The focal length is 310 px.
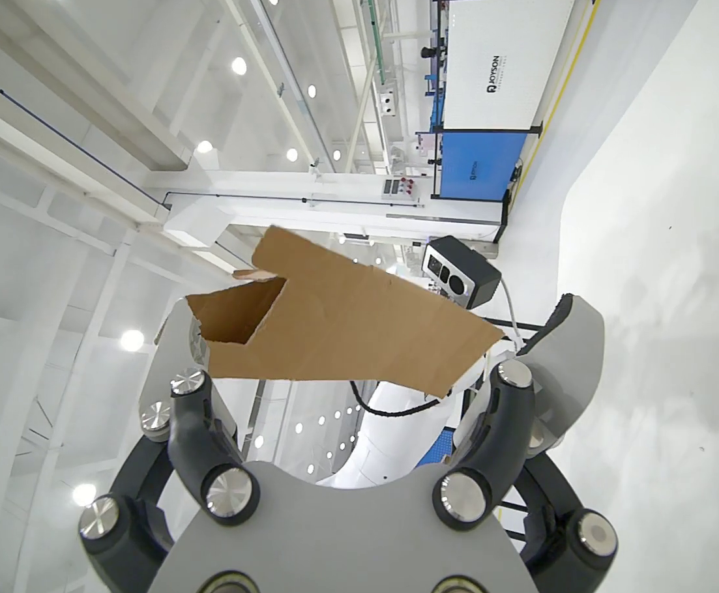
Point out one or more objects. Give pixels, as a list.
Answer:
- blue panel (483, 164)
- white wall panel (507, 71)

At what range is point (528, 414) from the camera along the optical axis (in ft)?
0.252

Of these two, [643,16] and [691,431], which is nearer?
[691,431]

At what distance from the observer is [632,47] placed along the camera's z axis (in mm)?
1430

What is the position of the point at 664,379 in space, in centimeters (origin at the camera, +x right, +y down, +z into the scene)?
(25.9, 7.2, 25.3)

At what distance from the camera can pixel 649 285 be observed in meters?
0.287

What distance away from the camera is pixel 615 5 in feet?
5.176

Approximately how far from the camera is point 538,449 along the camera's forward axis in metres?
0.085

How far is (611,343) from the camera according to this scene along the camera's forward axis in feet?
1.146

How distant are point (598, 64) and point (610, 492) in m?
2.593

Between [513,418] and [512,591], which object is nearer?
[512,591]

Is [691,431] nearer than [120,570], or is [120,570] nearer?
[120,570]

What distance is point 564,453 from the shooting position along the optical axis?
435 mm

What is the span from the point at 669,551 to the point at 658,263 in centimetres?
23.6

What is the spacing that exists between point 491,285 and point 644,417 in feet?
0.648

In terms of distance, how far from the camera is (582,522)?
2.65 inches

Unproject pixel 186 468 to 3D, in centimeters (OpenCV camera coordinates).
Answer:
(-3.8, 3.7, 6.8)

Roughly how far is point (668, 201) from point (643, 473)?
247mm
